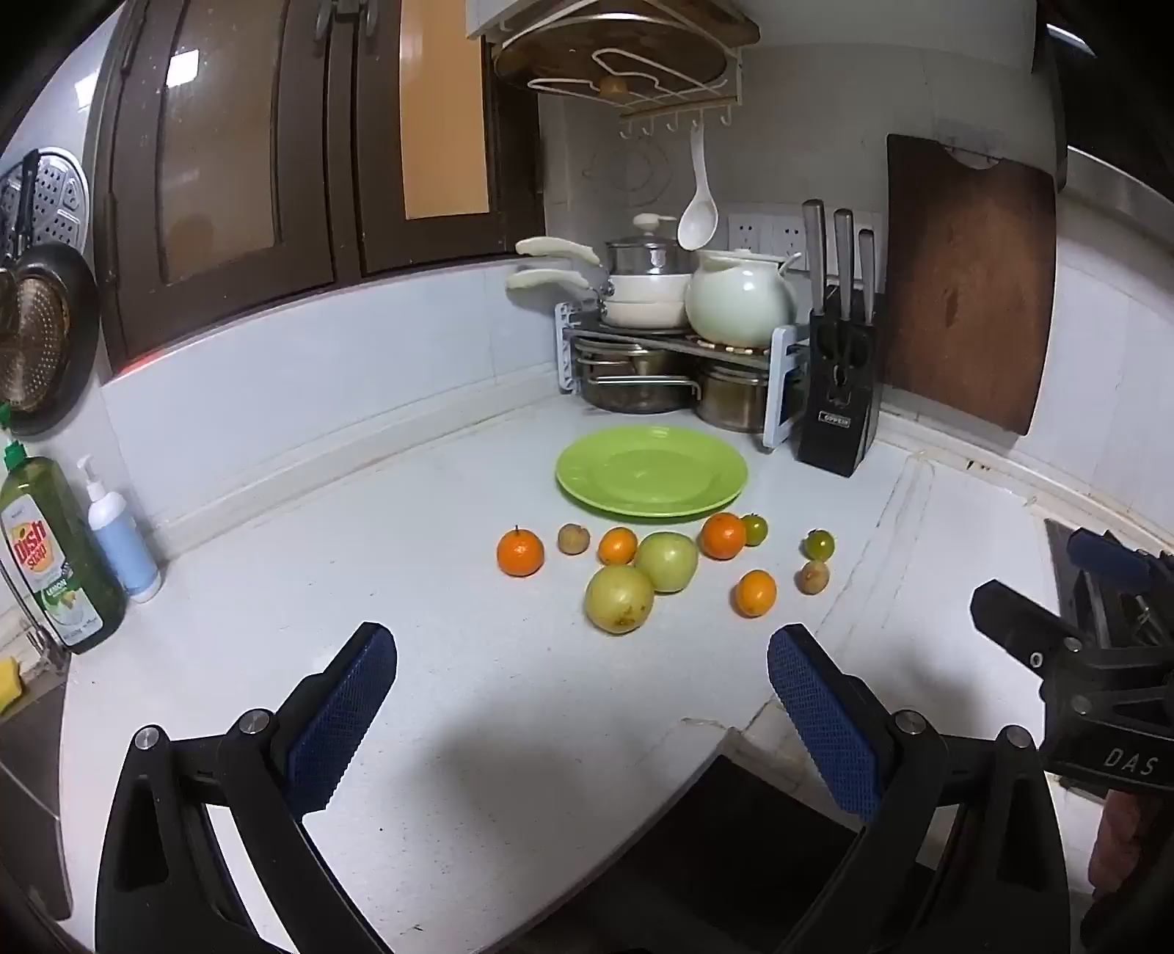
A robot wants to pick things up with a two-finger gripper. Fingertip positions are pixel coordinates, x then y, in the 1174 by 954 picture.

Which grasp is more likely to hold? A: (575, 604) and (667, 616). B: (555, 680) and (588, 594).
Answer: A

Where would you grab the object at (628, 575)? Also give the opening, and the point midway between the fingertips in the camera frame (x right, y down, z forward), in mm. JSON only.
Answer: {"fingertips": [[573, 611], [667, 611]], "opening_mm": 70, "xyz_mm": [28, 83, 323]}

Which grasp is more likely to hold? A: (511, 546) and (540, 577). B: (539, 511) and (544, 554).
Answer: A

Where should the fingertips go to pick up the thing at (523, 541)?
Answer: [[474, 562], [569, 555]]

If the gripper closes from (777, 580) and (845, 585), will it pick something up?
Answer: Yes

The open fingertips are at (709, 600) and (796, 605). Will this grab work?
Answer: Yes

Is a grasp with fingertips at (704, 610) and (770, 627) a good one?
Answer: No

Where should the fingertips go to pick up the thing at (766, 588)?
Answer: [[721, 595], [785, 611]]

